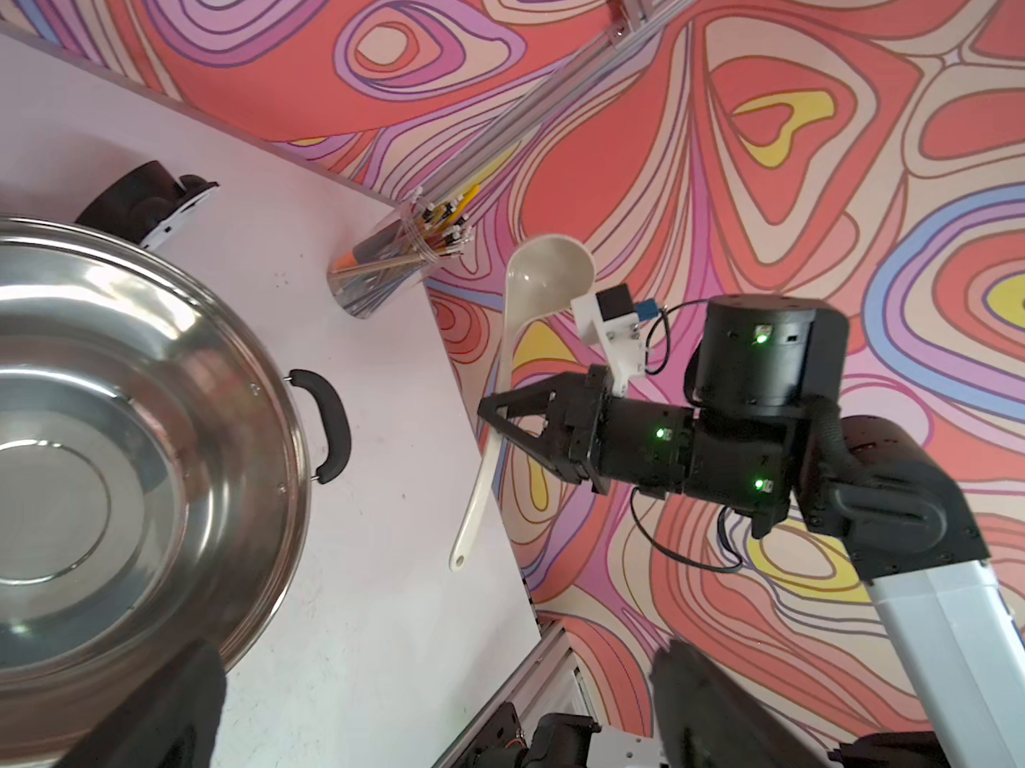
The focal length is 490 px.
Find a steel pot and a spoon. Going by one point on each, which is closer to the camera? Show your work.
Steel pot: at (26, 452), depth ~ 32.8 cm
Spoon: at (551, 272), depth ~ 43.0 cm
Depths: 32.8 < 43.0
Answer: steel pot
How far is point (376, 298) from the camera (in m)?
0.629
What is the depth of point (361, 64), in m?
0.618
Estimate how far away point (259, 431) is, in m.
0.380
